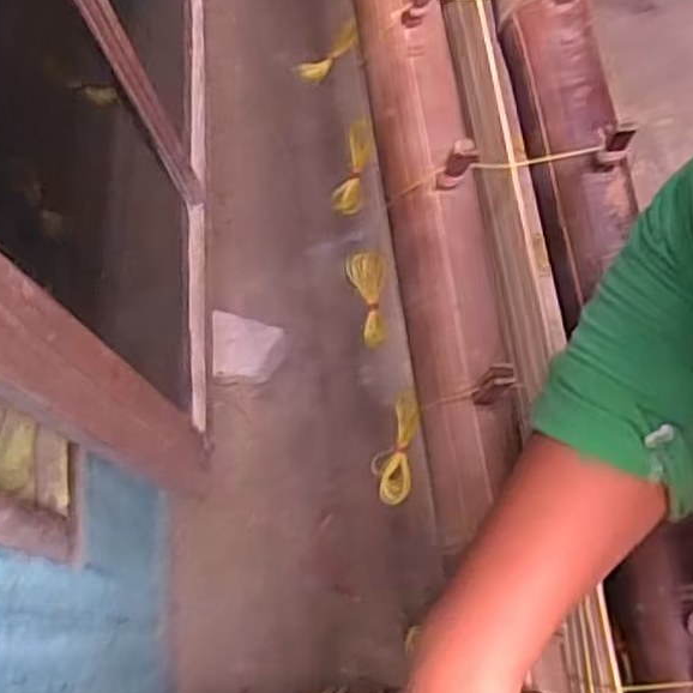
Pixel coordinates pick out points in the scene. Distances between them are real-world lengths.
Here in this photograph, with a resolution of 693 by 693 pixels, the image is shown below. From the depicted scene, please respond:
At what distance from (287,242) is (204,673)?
2.605ft

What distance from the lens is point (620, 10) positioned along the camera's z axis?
5.732 feet

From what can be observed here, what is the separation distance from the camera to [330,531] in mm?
1399

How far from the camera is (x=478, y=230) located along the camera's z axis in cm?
61.5

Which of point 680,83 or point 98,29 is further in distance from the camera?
point 680,83

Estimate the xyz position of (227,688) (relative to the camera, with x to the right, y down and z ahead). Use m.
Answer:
(-0.195, 0.560, 1.294)

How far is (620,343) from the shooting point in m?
0.408

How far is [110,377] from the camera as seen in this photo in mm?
522

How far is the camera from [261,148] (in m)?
1.573

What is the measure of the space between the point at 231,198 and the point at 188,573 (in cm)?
69.1

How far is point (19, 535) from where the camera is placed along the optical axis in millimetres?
650

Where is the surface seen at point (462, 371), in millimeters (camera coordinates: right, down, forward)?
(78, 18, 562)

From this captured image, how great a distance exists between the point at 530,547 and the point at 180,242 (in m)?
0.993

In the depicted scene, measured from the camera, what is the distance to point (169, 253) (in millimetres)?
1302

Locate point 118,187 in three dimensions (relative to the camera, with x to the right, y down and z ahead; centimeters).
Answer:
(-32.0, -21.9, 117.0)

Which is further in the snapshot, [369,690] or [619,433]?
[369,690]

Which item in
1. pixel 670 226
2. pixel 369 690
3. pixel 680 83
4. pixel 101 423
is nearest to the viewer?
pixel 670 226

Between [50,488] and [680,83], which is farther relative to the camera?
[680,83]

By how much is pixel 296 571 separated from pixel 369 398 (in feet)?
1.078

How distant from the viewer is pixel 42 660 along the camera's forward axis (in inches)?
26.12

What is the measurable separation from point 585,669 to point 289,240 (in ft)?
3.811

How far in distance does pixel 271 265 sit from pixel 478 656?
4.083 feet

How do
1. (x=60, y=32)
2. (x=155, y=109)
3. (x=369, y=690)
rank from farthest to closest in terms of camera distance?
(x=369, y=690) → (x=60, y=32) → (x=155, y=109)
